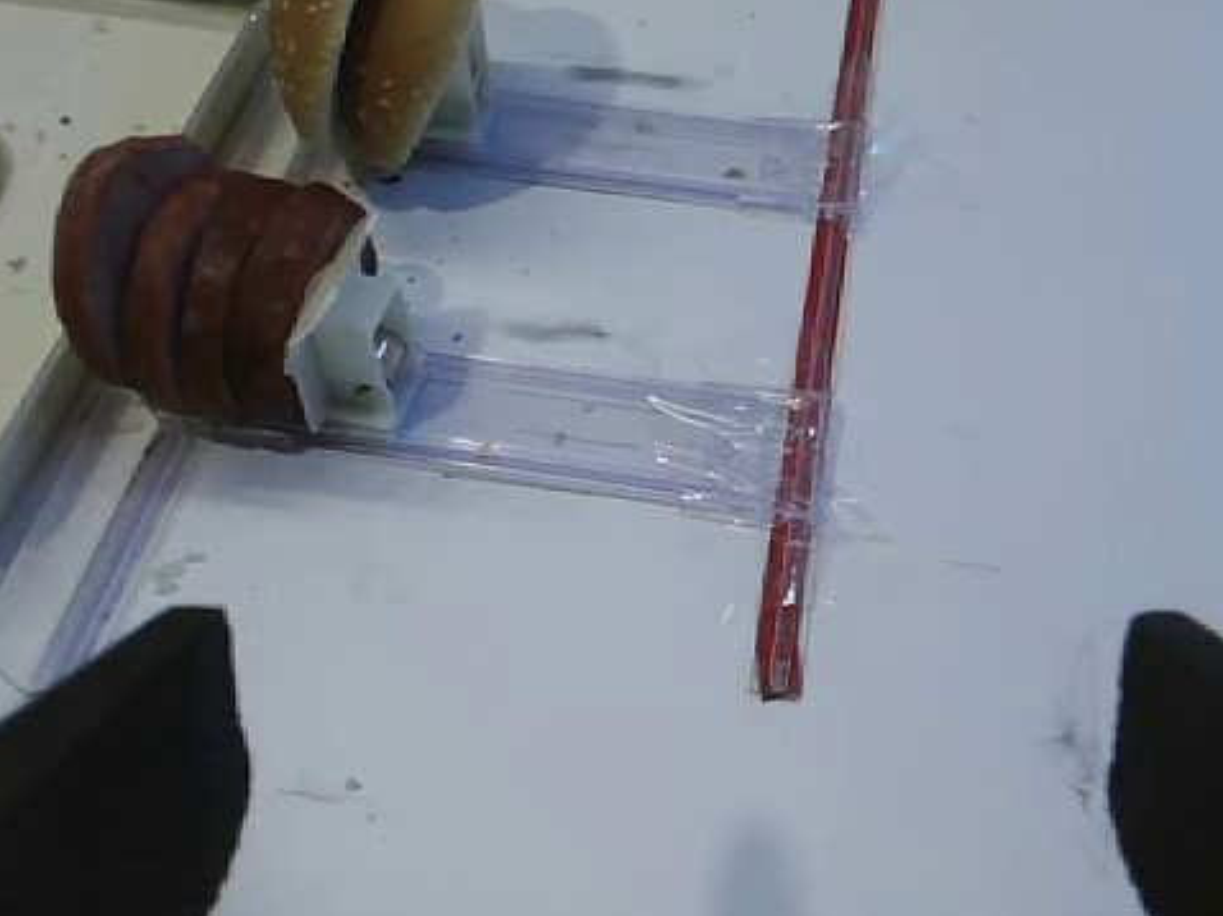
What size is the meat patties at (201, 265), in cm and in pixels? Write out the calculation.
True size ≈ 6.2 cm
Edges: (154, 411), (233, 171)
Size in the image = √((233 - 154)² + (411 - 171)²) = 253 px
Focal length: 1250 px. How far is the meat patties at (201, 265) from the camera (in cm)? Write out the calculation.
Depth = focal length × true size / size in the image = 1250 × 6.2 / 253 = 30.6 cm
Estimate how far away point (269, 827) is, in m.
0.276
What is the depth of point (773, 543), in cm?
31.9
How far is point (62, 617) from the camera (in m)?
0.305
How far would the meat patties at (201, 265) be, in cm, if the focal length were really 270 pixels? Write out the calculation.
Depth = focal length × true size / size in the image = 270 × 6.2 / 253 = 6.6 cm
